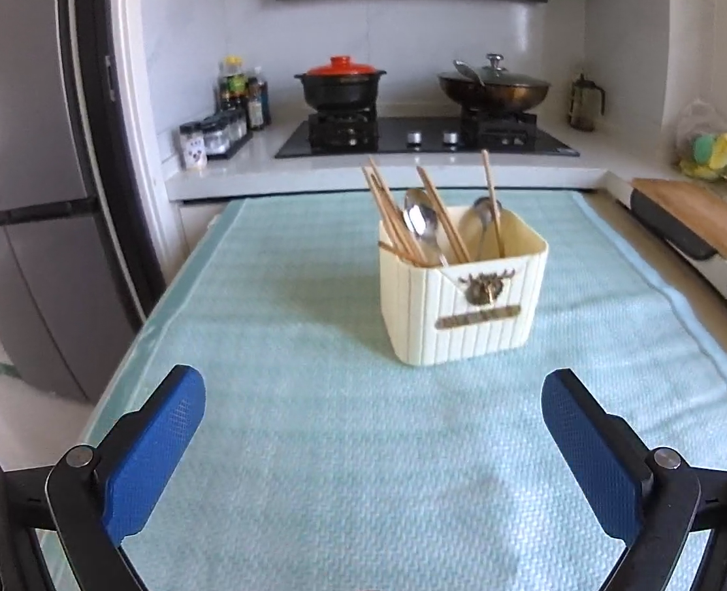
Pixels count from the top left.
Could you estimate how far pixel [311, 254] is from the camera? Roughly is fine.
Around 63 centimetres.
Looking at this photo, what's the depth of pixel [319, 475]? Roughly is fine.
Around 33 centimetres.
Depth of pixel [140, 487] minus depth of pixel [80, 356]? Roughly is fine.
Around -102 centimetres.
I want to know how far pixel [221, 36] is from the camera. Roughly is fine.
Around 105 centimetres.
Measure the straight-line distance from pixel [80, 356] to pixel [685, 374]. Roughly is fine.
Around 150 centimetres.
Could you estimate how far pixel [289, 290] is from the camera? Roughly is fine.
Around 55 centimetres.
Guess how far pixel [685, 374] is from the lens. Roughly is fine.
Around 36 centimetres.
